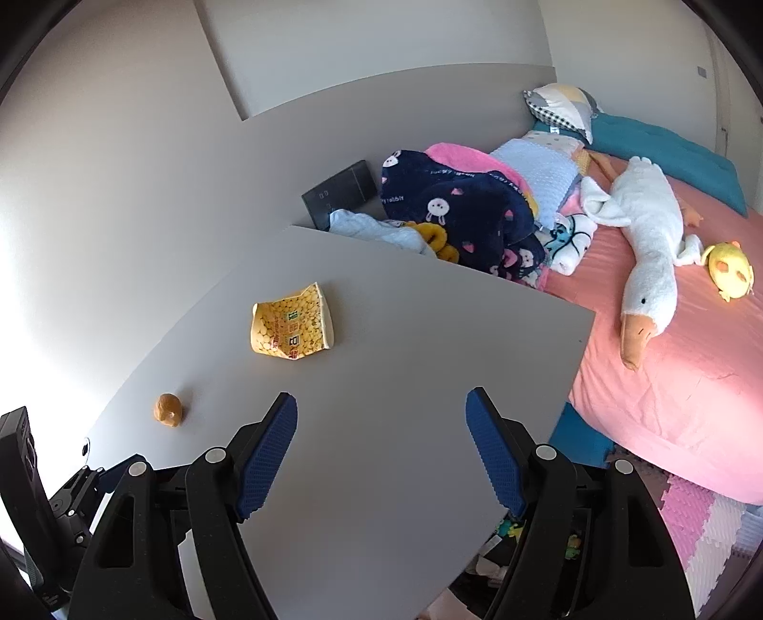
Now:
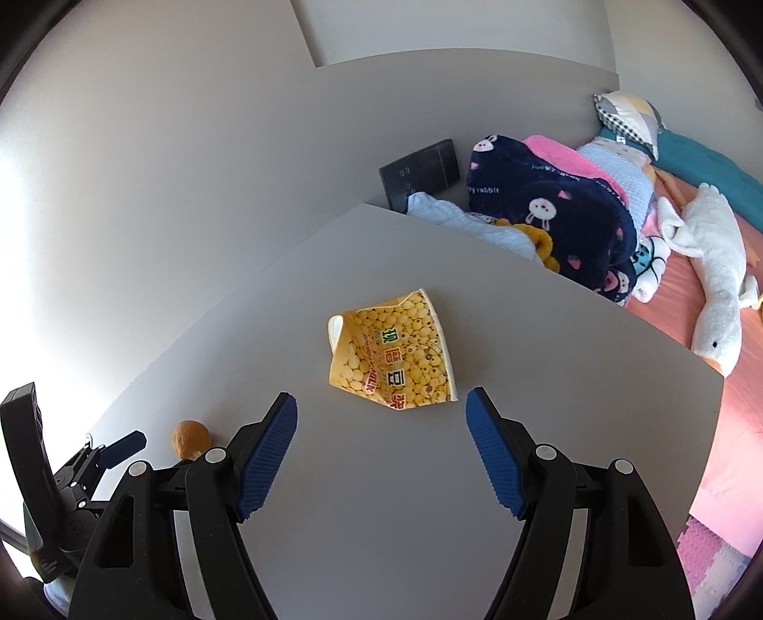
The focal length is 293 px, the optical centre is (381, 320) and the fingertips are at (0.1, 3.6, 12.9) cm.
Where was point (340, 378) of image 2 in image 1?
[257, 343]
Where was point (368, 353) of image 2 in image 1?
[275, 326]
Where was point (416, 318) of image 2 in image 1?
[310, 301]
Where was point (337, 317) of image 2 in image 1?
[255, 304]
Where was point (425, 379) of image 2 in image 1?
[310, 338]
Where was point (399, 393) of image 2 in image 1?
[295, 349]
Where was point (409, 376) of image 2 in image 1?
[301, 338]
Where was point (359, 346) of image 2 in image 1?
[268, 321]
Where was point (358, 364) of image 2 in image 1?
[266, 331]
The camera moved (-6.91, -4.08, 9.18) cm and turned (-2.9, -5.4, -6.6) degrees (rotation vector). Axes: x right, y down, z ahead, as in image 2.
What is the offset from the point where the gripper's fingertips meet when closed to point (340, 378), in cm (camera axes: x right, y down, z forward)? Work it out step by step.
Match in image 1: (257, 343)
Lens distortion: small
Without the rotation = (257, 343) rotated by (2.9, 5.4, 6.6) degrees = (288, 315)
Shift in y = 315 − 378 = -63 px
Pixels from centre = 315 − 320 = -5 px
Depth = (focal length × move down − pixels from centre × move ahead) / shift = (293 × (-4.08) − (-5) × 9.18) / (-63) = (-1195.44 − (-45.9)) / (-63) = -1149.54 / (-63) = 18.2 cm
Right of the camera = (x − centre x) × depth / focal length = (340 − 381) × 18.2 / 293 = -2.5 cm
Down from the camera = (y − centre y) × depth / focal length = (378 − 320) × 18.2 / 293 = 3.6 cm
Offset = (right, down, depth) − fingertips = (-2.5, 3.6, 18.2) − (0.1, 3.6, 12.9) = (-2.6, 0.0, 5.3) cm
Between the fingers? no
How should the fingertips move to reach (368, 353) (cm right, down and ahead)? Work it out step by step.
Match in image 1: (275, 326)
Lens distortion: too large to triangulate
Depth by eye ≈ 19.5 cm
Right of the camera = (x − centre x) × depth / focal length = (368 − 381) × 19.5 / 293 = -0.9 cm
Down from the camera = (y − centre y) × depth / focal length = (353 − 320) × 19.5 / 293 = 2.2 cm
Offset = (right, down, depth) − fingertips = (-0.9, 2.2, 19.5) − (0.1, 3.6, 12.9) = (-1.0, -1.4, 6.6) cm
Between the fingers? no
